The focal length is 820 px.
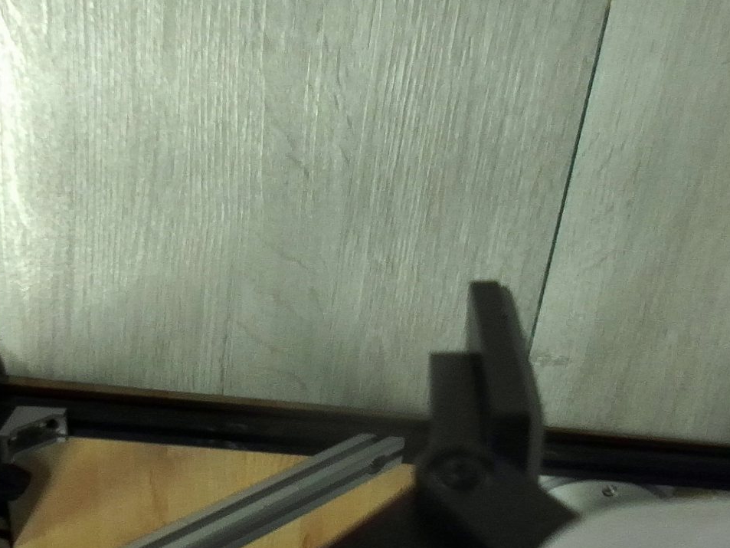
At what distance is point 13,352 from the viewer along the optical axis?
1.598 feet

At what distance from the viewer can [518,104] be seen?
419 millimetres

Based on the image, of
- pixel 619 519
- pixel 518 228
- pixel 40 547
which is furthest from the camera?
pixel 40 547

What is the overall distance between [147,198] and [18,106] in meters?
0.075

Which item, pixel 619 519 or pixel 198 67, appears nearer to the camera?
pixel 619 519

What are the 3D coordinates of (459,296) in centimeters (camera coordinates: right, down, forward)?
(5.4, 1.3, 46.5)

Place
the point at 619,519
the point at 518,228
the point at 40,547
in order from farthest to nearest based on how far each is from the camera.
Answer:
the point at 40,547
the point at 518,228
the point at 619,519

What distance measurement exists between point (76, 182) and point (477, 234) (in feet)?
0.700

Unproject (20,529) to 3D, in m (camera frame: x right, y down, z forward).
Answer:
(-0.225, 0.168, 0.547)

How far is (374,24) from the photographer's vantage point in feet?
1.326

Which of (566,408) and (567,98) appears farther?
(566,408)

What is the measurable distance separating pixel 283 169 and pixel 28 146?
0.130m

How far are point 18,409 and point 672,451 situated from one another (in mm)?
393

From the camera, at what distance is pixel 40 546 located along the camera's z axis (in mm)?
552

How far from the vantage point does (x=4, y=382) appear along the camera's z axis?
494 mm

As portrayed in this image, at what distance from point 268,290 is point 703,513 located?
39.7 cm

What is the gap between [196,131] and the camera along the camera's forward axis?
1.408 feet

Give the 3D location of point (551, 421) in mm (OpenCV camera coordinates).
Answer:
(115, 91, 500)

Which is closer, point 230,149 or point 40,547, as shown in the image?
point 230,149

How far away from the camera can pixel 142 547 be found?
390 mm

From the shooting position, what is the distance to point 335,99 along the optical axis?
42.0 centimetres

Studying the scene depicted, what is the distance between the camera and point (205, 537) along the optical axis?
15.95 inches
